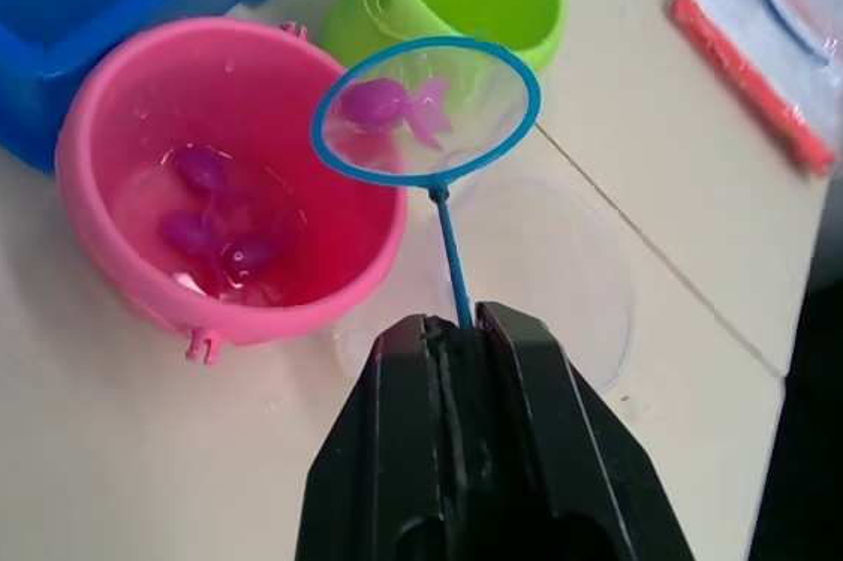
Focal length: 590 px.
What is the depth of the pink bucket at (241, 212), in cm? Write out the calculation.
Actual span ≈ 10.8 cm
Edge pixels: (146, 31), (305, 333)
Span in the image = √((305 - 146)² + (333 - 31)²) = 341 px
Distance = focal length · actual span / span in the image = 590 · 10.8 / 341 = 18.7 cm
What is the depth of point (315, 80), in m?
0.214
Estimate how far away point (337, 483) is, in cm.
6.1
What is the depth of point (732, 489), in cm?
37.9
